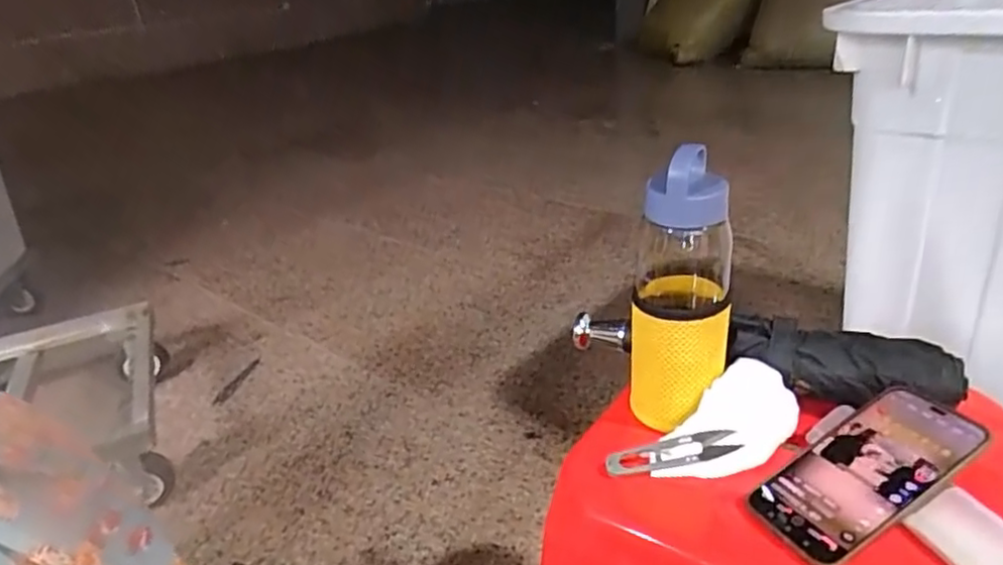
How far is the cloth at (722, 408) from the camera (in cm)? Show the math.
Edges: (764, 363), (653, 477)
Physical size ≈ 12.7 cm
Size in pixels = √((764 - 653)² + (477 - 363)²) = 159 px
Focal length ≈ 660 px
Distance = focal length × physical size / size in pixels = 660 × 12.7 / 159 = 52.7 cm
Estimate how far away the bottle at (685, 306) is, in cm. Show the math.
Edges: (689, 142), (671, 430)
Physical size ≈ 23.8 cm
Size in pixels = √((689 - 671)² + (430 - 142)²) = 289 px
Distance = focal length × physical size / size in pixels = 660 × 23.8 / 289 = 54.4 cm
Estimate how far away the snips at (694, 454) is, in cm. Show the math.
Edges: (606, 471), (741, 445)
Physical size ≈ 10.9 cm
Size in pixels = √((741 - 606)² + (471 - 445)²) = 137 px
Distance = focal length × physical size / size in pixels = 660 × 10.9 / 137 = 52.5 cm
